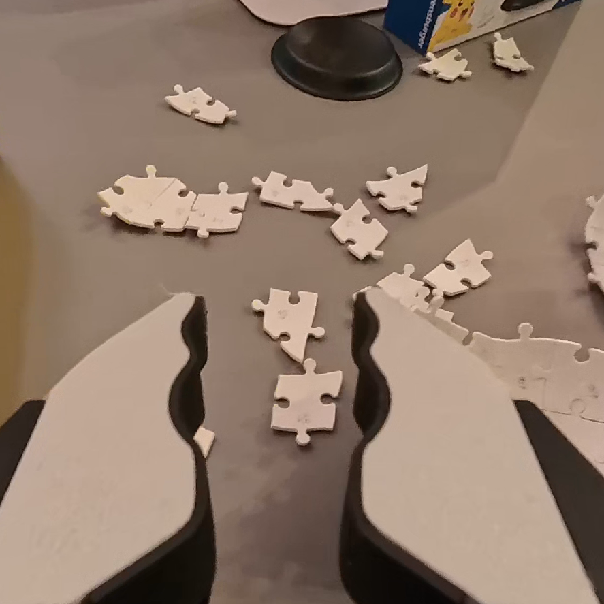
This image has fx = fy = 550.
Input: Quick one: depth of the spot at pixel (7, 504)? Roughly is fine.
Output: 70 millimetres.
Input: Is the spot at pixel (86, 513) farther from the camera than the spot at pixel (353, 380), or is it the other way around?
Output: The spot at pixel (353, 380).
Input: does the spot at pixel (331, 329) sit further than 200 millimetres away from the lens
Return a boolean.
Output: True
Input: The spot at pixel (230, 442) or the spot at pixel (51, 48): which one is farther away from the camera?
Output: The spot at pixel (51, 48).
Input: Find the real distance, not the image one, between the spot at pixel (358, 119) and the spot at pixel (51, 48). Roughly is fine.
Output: 209 millimetres.
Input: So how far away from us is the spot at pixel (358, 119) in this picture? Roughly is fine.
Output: 360 millimetres.
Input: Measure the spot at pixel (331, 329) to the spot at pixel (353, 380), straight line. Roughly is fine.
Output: 28 millimetres.
